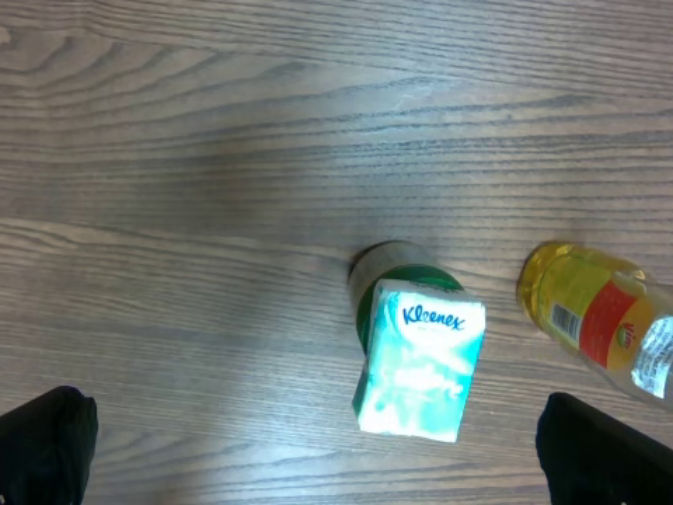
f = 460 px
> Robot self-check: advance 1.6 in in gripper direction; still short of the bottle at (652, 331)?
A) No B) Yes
B
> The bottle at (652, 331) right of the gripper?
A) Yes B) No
A
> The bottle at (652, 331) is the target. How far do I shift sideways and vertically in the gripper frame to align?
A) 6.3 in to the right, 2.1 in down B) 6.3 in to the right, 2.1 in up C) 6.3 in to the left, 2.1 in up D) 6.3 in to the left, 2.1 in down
A
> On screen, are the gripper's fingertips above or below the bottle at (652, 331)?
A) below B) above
A
